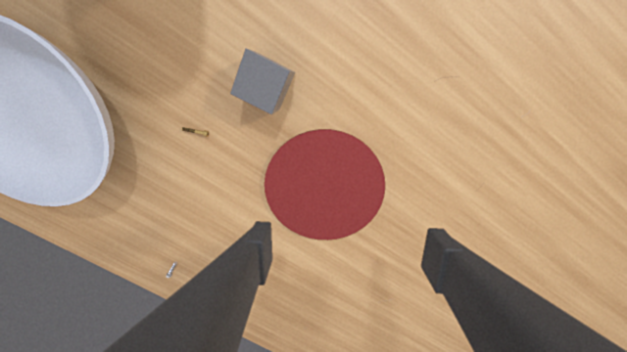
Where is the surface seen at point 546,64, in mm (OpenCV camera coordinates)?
(147, -71, 154)

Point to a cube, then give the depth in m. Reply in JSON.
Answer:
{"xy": [262, 81], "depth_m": 0.141}

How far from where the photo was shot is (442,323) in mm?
242

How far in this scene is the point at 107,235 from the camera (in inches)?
8.78

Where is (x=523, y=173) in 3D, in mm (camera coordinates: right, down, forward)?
(156, -2, 181)

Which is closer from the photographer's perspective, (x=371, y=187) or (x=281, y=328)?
(x=371, y=187)

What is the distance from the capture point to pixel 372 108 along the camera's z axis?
16.9cm

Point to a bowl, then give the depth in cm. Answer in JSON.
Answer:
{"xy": [48, 122], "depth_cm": 18.1}

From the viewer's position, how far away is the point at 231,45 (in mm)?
159

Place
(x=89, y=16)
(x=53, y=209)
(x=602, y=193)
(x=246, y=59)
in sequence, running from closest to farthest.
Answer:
1. (x=246, y=59)
2. (x=89, y=16)
3. (x=602, y=193)
4. (x=53, y=209)

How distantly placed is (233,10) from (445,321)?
0.319 m

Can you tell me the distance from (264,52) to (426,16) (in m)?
0.103

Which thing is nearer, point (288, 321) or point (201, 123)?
point (201, 123)

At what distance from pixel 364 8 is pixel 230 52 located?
0.089 meters

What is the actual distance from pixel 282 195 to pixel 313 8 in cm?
12.9

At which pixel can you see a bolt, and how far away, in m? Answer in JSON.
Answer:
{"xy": [204, 132], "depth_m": 0.178}

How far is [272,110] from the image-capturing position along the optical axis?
5.78 inches

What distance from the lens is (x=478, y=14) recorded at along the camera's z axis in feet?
0.479

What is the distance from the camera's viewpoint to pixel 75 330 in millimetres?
1759

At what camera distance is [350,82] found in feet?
0.538

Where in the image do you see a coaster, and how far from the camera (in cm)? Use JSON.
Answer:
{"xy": [324, 184], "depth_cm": 18.8}
